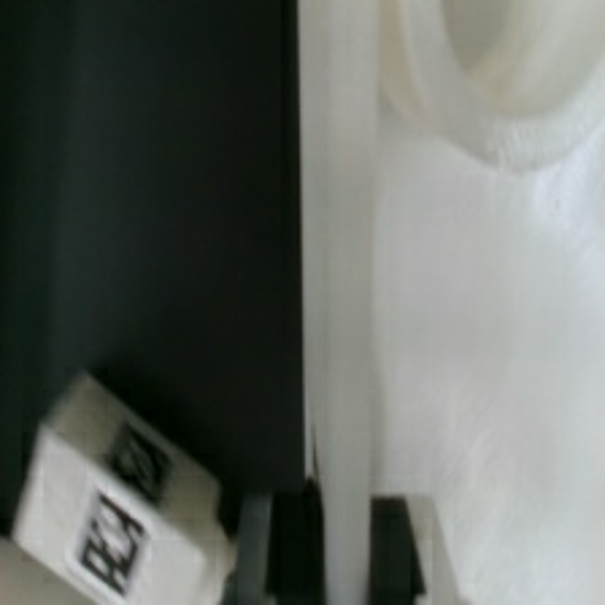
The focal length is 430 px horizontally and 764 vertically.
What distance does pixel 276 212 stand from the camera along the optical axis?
170 mm

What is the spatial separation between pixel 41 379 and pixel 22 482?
0.095 feet

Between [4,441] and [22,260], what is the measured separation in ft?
0.152

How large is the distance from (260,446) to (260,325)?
3.1 centimetres

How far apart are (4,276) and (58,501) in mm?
58

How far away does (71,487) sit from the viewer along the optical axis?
0.155 metres

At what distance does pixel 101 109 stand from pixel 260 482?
0.106m

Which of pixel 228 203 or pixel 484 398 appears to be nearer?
pixel 484 398

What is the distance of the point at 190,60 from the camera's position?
16.1 centimetres

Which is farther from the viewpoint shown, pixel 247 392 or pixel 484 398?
pixel 247 392

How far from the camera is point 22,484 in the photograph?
18.3 cm

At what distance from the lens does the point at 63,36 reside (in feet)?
0.523

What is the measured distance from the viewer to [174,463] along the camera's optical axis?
177mm

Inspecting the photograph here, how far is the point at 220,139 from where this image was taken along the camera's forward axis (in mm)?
165

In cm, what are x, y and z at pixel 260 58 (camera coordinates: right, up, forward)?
(-1.7, 5.1, 16.1)

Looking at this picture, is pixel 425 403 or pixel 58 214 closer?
pixel 425 403

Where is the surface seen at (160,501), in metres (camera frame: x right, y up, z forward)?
(-0.056, -0.044, 0.164)

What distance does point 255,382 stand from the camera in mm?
180

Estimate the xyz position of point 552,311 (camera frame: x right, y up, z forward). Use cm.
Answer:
(8.2, -0.3, 14.4)

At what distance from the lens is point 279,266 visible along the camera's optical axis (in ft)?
0.570

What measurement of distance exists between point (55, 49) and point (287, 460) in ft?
0.422
